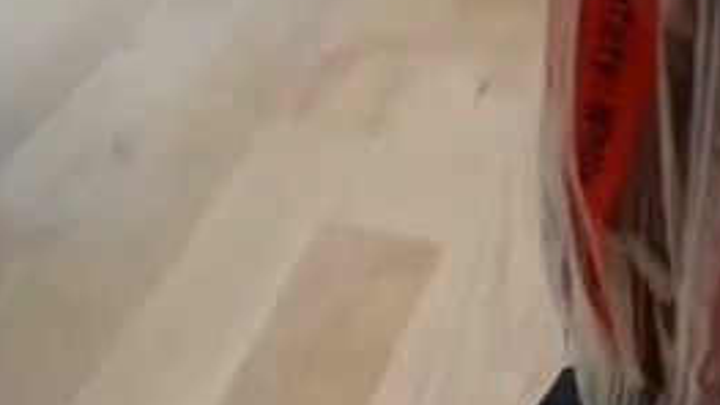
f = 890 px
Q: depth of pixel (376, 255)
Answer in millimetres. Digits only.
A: 340
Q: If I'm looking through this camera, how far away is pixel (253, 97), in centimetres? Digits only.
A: 41.8
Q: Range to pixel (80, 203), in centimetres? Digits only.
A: 38.3
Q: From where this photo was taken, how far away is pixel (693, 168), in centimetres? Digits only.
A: 7.2
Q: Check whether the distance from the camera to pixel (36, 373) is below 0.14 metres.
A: no
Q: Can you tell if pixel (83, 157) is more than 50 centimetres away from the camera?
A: no
